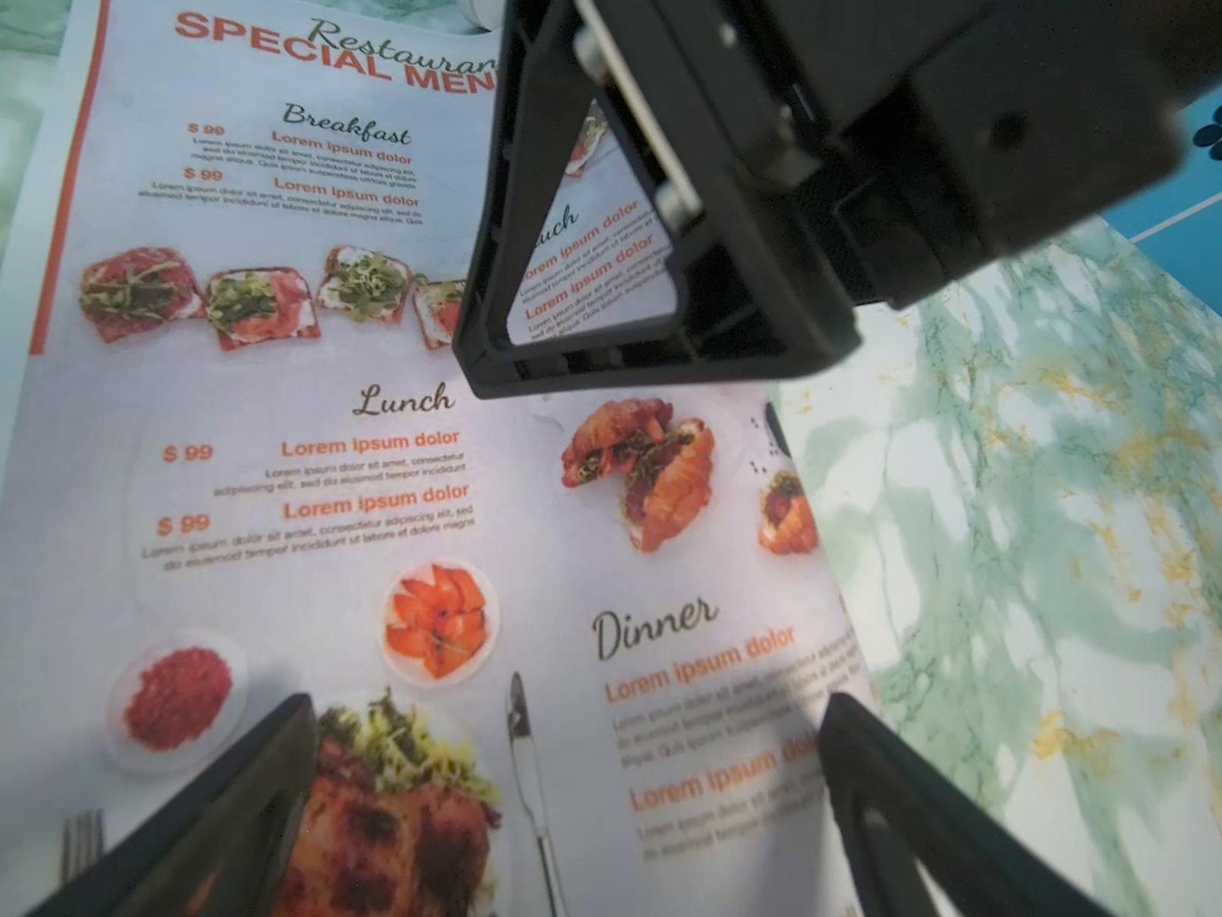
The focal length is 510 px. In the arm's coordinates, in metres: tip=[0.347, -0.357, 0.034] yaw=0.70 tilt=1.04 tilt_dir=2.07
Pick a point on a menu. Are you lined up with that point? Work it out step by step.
Menu: pixel (531, 584)
Where the gripper would land, going straight down: (528, 726)
Offset right in the image ≈ 0.000 m
Offset up in the image ≈ 0.029 m
Image right, in the arm's axes = (cos(yaw), sin(yaw)) = (cos(0.70), sin(0.70)) = (0.765, 0.644)
Image up, in the arm's axes = (-sin(yaw), cos(yaw)) = (-0.644, 0.765)
Move = offset right * image right + offset up * image up = 0.000 * (0.765, 0.644) + 0.029 * (-0.644, 0.765) = (-0.019, 0.022) m
Goal = tip + move = (0.347, -0.357) + (-0.019, 0.022) = (0.328, -0.335) m
Distance to move = sqrt((-0.019)^2 + 0.022^2) = 0.029 m
Lined up (within 0.02 m)? 0.029 >= 0.02, so no
